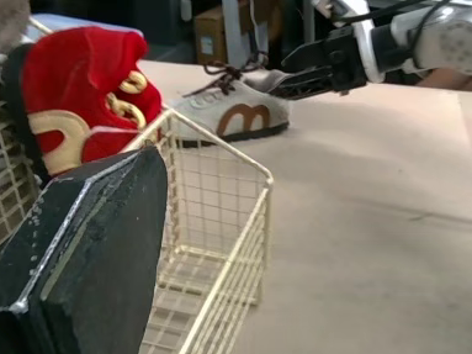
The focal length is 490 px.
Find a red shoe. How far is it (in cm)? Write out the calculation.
Location: (81, 100)
Edge pixels: (15, 121), (139, 71)
Apparent size = √((139 − 15)² + (121 − 71)²) = 134 px
Real size ≈ 6.8 cm
Distance from the camera = focal length × real size / apparent size = 490 × 6.8 / 134 = 24.9 cm
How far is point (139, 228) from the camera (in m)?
0.081
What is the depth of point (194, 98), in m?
0.515
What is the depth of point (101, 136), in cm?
24.6
